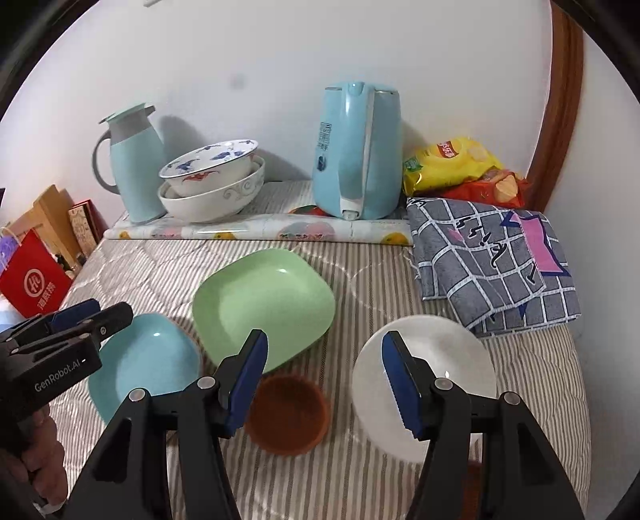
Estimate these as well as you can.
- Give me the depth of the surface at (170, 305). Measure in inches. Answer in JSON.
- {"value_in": 10.9}
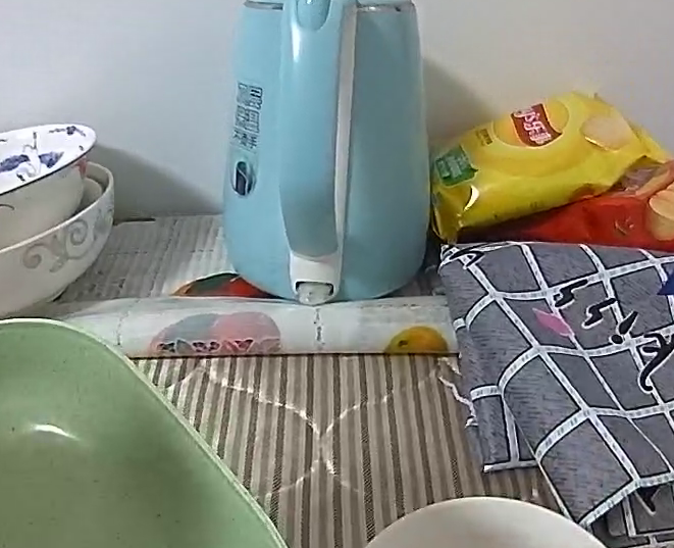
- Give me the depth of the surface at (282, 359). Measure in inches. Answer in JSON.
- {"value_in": 15.2}
